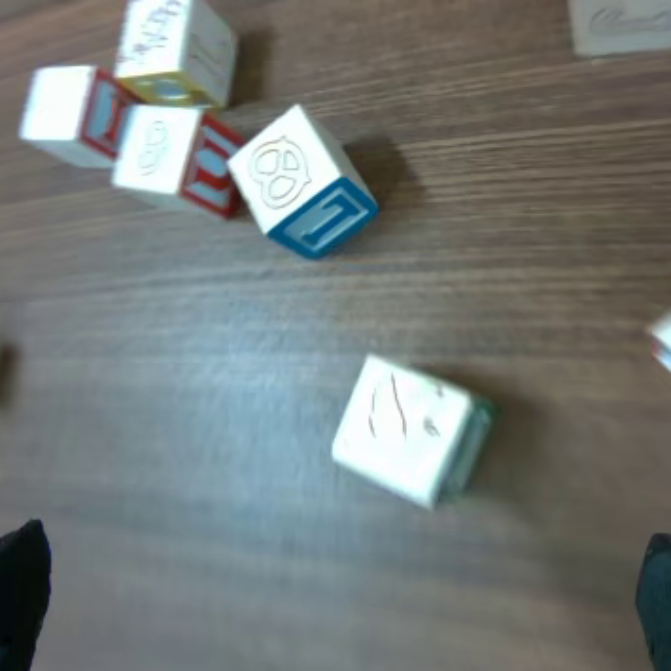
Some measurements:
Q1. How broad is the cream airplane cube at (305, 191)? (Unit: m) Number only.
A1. 0.032

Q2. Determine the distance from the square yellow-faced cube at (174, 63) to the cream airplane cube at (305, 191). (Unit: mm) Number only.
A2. 76

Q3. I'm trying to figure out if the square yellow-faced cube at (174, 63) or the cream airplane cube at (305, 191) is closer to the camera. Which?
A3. cream airplane cube

